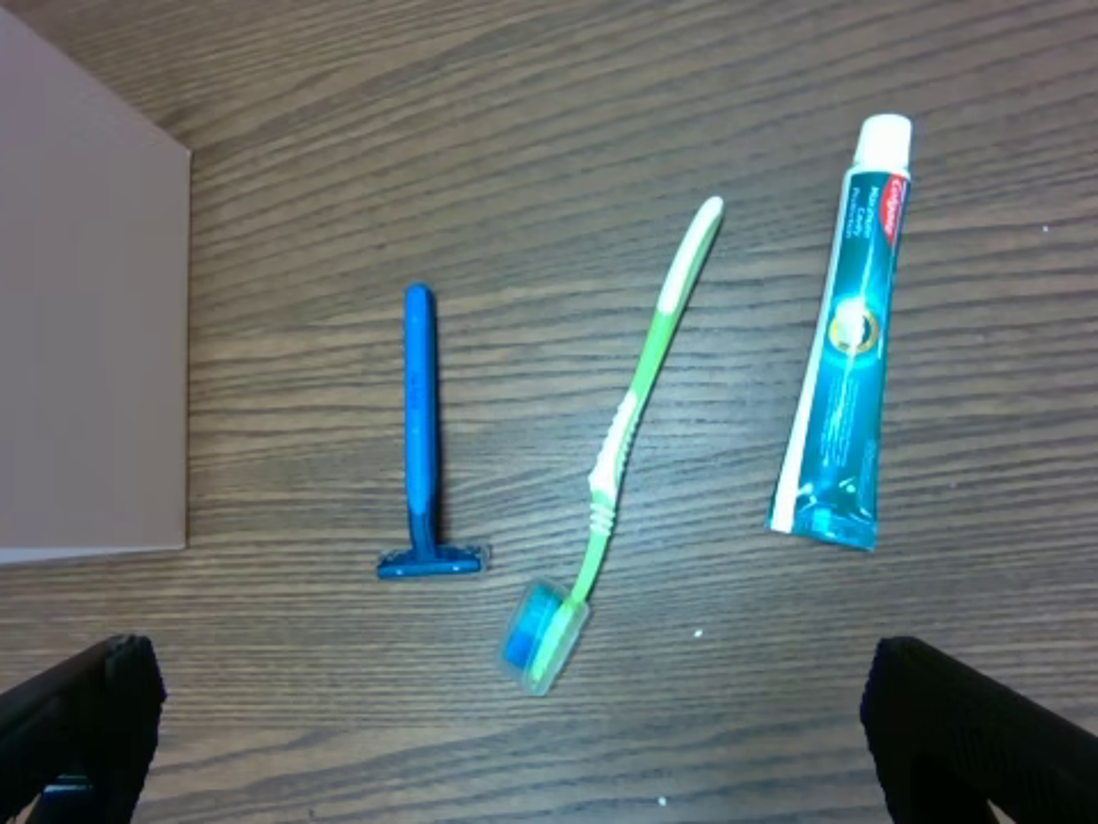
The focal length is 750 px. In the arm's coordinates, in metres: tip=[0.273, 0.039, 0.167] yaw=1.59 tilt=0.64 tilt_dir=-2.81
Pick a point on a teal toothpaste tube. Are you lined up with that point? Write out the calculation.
Teal toothpaste tube: at (824, 495)
Spot straight below the gripper: (615, 593)
Gap right in the image ≈ 0.070 m
Gap up in the image ≈ 0.034 m
Image right, in the arm's axes = (cos(yaw), sin(yaw)) = (cos(1.59), sin(1.59)) = (-0.019, 1.000)
Image up, in the arm's axes = (-sin(yaw), cos(yaw)) = (-1.000, -0.019)
Move = gap right × image right + gap up × image up = 0.070 × (-0.019, 1.000) + 0.034 × (-1.000, -0.019) = (-0.035, 0.069) m
Goal = tip + move = (0.273, 0.039) + (-0.035, 0.069) = (0.238, 0.108) m
Length of the move = √((-0.035)² + 0.069²) = 0.077 m
Lined up (within 0.02 m)? 0.077 ≥ 0.02, so no
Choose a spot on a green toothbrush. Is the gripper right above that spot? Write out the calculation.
Green toothbrush: at (550, 616)
Spot straight below the gripper: (615, 593)
Gap right in the image ≈ -0.022 m
Gap up in the image ≈ -0.008 m
Image right, in the arm's axes = (cos(yaw), sin(yaw)) = (cos(1.59), sin(1.59)) = (-0.019, 1.000)
Image up, in the arm's axes = (-sin(yaw), cos(yaw)) = (-1.000, -0.019)
Move = gap right × image right + gap up × image up = -0.022 × (-0.019, 1.000) + (-0.008) × (-1.000, -0.019) = (0.008, -0.022) m
Goal = tip + move = (0.273, 0.039) + (0.008, -0.022) = (0.281, 0.017) m
Length of the move = √(0.008² + (-0.022)²) = 0.023 m
Lined up (within 0.02 m)? 0.023 ≥ 0.02, so no
